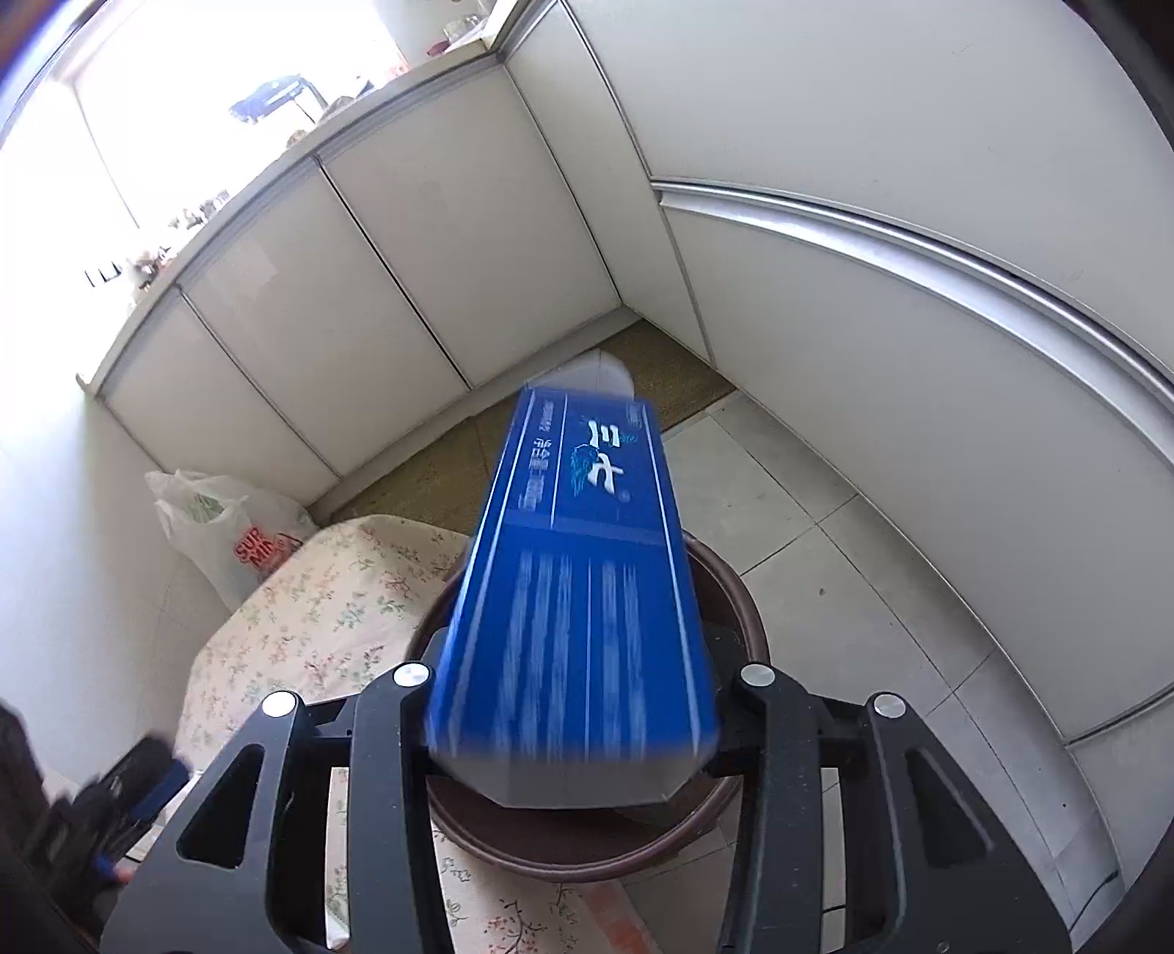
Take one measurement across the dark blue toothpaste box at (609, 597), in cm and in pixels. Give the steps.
Physical size ~ 4.9 cm
Endpoints: (458, 597), (695, 597)
Size in pixels = 695 - 458 = 237 px
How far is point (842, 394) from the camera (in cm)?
39.7
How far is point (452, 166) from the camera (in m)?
0.694
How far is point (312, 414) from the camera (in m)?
0.888
